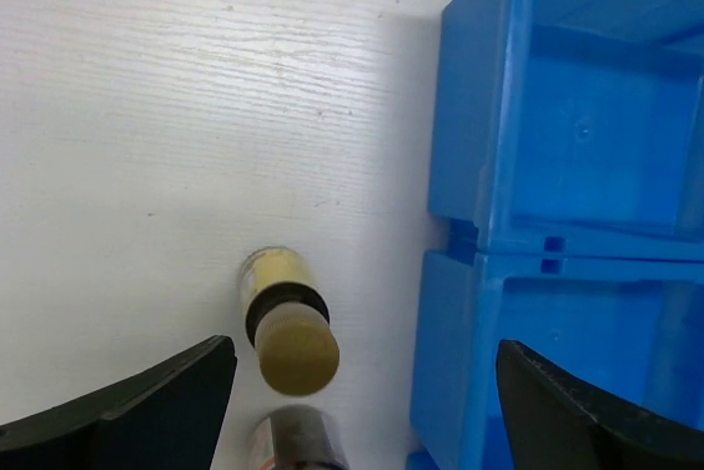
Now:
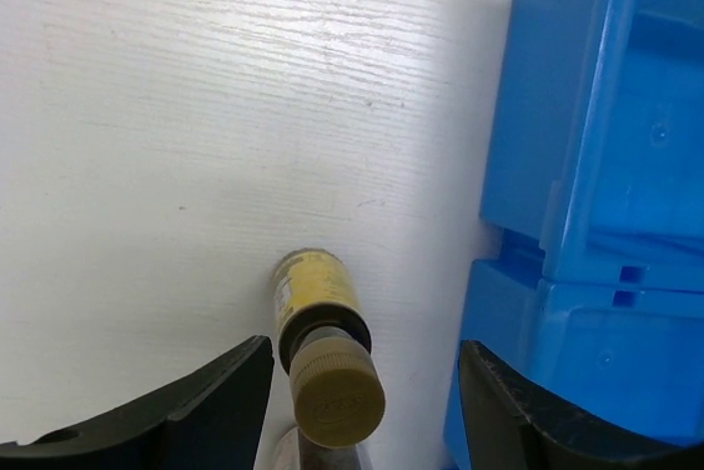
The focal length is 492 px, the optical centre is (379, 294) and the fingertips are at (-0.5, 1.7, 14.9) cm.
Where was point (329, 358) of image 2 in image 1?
[289, 319]
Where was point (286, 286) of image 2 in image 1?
[250, 276]
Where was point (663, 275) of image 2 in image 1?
[585, 244]
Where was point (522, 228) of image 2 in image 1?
[461, 214]
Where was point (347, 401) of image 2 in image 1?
[306, 353]
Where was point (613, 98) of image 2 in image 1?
[523, 90]
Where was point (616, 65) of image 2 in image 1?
[522, 63]
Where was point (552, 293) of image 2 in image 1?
[486, 264]
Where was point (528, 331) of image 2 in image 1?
[470, 303]
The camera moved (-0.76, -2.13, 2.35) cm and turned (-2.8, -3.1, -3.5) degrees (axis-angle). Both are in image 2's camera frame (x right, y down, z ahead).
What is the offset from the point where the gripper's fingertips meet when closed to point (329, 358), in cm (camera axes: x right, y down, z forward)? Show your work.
Same point in image 1: (289, 319)
Lens distortion: small
Corrected for the turn = (289, 319) rotated by (2.8, 3.1, 3.5) degrees = (316, 290)
Disparity in y = 290 - 358 = -68 px
Pixels from centre = 290 - 294 = -4 px
Depth = (focal length · move down - pixels from centre · move ahead) / disparity = (492 · (-2.13) - (-4) · 2.35) / (-68) = (-1047.96 - (-9.4)) / (-68) = -1038.56 / (-68) = 15.3 cm
Right of the camera = (x - centre x) · depth / focal length = (329 - 379) · 15.3 / 492 = -1.6 cm
Down from the camera = (y - centre y) · depth / focal length = (358 - 294) · 15.3 / 492 = 2.0 cm
Offset = (right, down, depth) - fingertips = (-1.6, 2.0, 15.3) - (-0.5, 1.7, 14.9) = (-1.1, 0.3, 0.4) cm
Would the fingertips close on that exact spot? yes
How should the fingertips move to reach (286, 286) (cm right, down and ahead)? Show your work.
Same point in image 1: (250, 276)
Lens distortion: small
Corrected for the turn = (250, 276) rotated by (2.8, 3.1, 3.5) degrees = (280, 245)
Disparity in y = 245 - 286 = -41 px
Pixels from centre = 245 - 294 = -49 px
Depth = (focal length · move down - pixels from centre · move ahead) / disparity = (492 · (-2.13) - (-49) · 2.35) / (-41) = (-1047.96 - (-115.15)) / (-41) = -932.81 / (-41) = 22.8 cm
Right of the camera = (x - centre x) · depth / focal length = (286 - 379) · 22.8 / 492 = -4.3 cm
Down from the camera = (y - centre y) · depth / focal length = (286 - 294) · 22.8 / 492 = -0.4 cm
Offset = (right, down, depth) - fingertips = (-4.3, -0.4, 22.8) - (-0.5, 1.7, 14.9) = (-3.8, -2.1, 7.9) cm
Would the fingertips close on that exact spot? no
